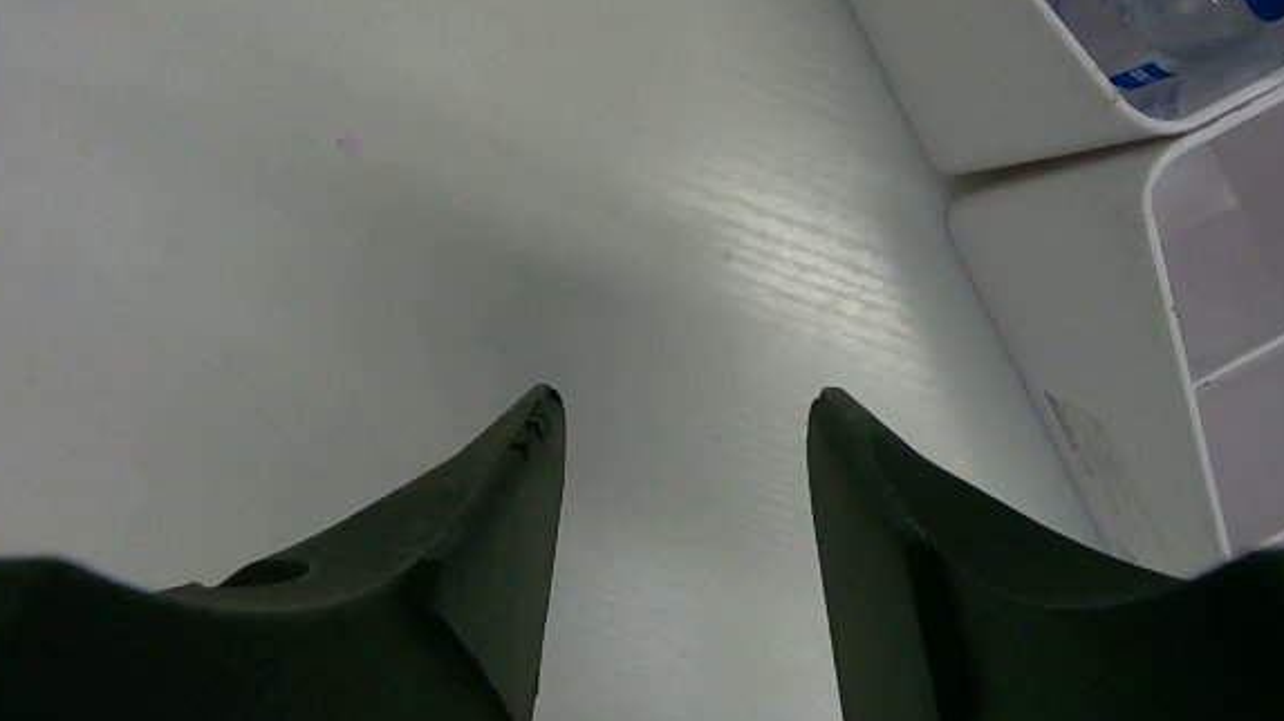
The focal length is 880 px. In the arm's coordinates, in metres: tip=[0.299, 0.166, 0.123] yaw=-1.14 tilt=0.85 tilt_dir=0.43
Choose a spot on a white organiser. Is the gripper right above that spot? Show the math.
White organiser: pixel (955, 86)
Spot straight below the gripper: (687, 345)
Offset right in the picture ≈ 0.071 m
Offset up in the picture ≈ 0.072 m
Picture right, in the arm's axes = (cos(yaw), sin(yaw)) = (cos(-1.14), sin(-1.14)) = (0.418, -0.909)
Picture up, in the arm's axes = (-sin(yaw), cos(yaw)) = (0.909, 0.418)
Move = offset right * picture right + offset up * picture up = 0.071 * (0.418, -0.909) + 0.072 * (0.909, 0.418) = (0.095, -0.034) m
Goal = tip + move = (0.299, 0.166) + (0.095, -0.034) = (0.394, 0.132) m
Distance to move = sqrt(0.095^2 + (-0.034)^2) = 0.101 m
Lined up (within 0.02 m)? 0.101 >= 0.02, so no
